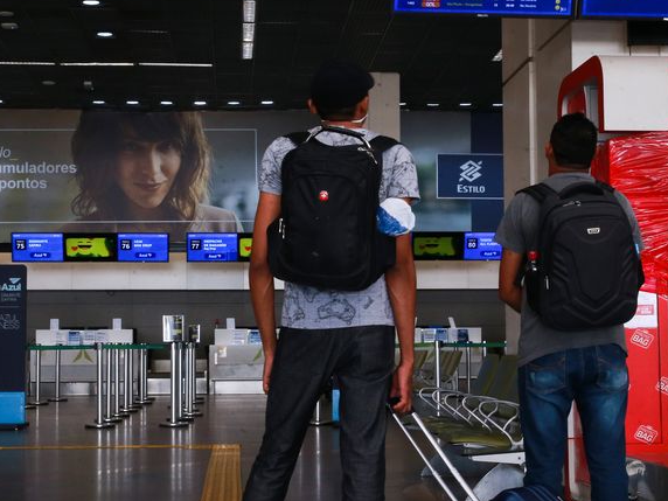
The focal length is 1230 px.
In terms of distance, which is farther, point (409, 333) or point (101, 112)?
point (101, 112)

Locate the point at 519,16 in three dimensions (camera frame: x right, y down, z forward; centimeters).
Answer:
(98, -123, 642)

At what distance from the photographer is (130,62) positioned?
53.6 feet

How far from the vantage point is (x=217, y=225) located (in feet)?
64.6

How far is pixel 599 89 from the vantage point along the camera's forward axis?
225 inches

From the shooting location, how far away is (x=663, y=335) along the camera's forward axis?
19.3 ft

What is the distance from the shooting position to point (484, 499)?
20.8 feet

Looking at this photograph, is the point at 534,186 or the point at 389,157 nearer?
the point at 389,157

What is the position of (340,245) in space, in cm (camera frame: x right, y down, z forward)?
(2, -1, 338)

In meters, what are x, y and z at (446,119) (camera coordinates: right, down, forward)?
(1.88, -2.19, 20.44)

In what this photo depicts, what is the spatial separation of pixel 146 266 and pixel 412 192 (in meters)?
16.9

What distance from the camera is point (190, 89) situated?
59.7ft

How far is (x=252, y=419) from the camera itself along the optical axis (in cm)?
1340

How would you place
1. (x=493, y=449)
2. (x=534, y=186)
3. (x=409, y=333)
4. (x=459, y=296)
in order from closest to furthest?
(x=409, y=333) → (x=534, y=186) → (x=493, y=449) → (x=459, y=296)

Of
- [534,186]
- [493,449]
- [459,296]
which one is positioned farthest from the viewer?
[459,296]

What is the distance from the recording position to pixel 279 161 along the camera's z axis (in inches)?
139

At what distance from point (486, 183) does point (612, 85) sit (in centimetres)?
1467

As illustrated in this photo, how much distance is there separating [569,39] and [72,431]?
7362 millimetres

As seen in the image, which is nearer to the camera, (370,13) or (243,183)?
(370,13)

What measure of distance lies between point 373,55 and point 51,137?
6.36 metres

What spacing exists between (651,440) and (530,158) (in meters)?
1.89

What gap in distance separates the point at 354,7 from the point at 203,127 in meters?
6.79

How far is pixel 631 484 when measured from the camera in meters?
5.53
